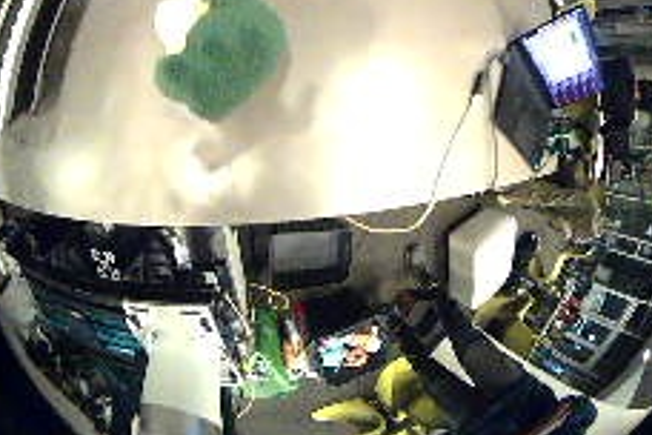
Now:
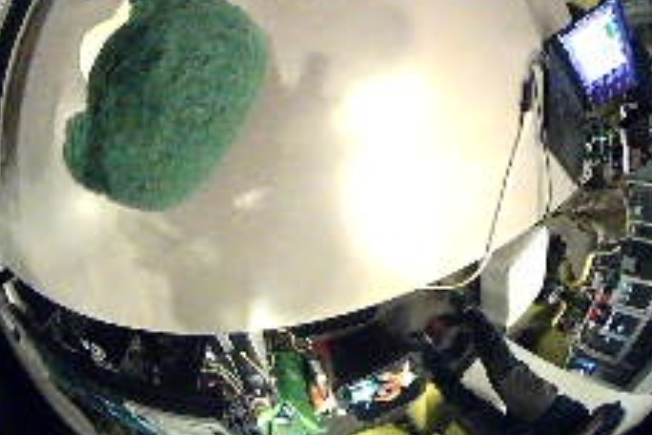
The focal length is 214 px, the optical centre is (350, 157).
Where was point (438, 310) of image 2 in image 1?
[406, 286]
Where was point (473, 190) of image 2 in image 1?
[419, 146]
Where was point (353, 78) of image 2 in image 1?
[336, 57]
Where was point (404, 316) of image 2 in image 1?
[375, 287]
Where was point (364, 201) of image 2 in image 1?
[336, 137]
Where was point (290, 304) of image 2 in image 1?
[280, 203]
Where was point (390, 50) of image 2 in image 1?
[363, 41]
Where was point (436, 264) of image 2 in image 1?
[386, 195]
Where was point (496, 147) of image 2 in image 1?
[442, 118]
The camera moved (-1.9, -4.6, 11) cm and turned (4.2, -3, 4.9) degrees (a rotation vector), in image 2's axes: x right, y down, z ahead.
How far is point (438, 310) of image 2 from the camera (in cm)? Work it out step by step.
Same point in image 1: (406, 286)
Lens distortion: too large to triangulate
Estimated depth ≈ 112.6 cm
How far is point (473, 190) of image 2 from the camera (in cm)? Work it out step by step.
Same point in image 1: (419, 146)
Lens distortion: too large to triangulate
Estimated depth ≈ 24.9 cm
